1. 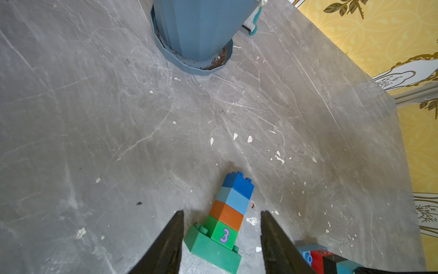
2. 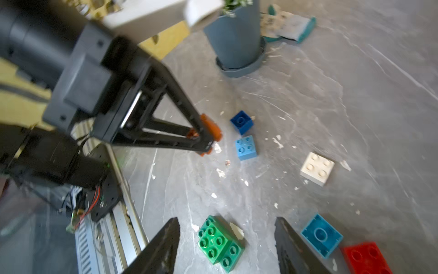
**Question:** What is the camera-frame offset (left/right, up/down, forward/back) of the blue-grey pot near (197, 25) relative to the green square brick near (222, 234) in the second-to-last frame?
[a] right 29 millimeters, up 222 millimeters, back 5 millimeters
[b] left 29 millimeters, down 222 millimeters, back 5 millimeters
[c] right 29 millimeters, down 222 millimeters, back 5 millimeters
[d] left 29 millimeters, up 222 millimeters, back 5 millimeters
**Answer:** d

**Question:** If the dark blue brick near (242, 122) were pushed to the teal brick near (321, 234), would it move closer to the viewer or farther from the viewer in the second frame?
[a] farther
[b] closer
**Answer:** b

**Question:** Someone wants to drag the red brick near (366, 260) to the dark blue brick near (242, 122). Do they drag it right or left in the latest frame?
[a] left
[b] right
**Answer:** a

